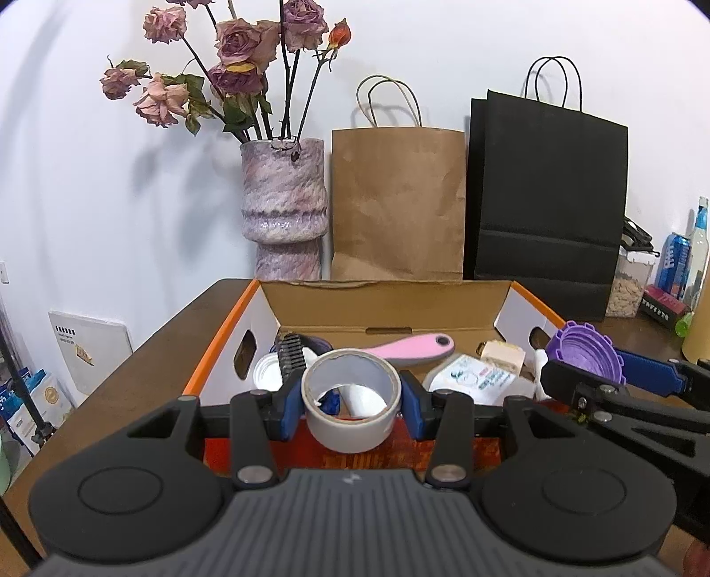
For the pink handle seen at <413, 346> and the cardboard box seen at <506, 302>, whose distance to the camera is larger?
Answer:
The cardboard box, by depth.
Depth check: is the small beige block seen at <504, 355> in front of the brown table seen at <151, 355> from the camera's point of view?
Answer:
Yes.
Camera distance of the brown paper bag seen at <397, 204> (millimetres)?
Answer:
Maybe 471 mm.
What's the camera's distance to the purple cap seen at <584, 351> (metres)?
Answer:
Close to 0.158 m.
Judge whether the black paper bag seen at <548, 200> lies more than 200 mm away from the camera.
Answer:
Yes.
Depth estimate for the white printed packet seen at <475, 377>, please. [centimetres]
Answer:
Estimated at 25.6 cm.
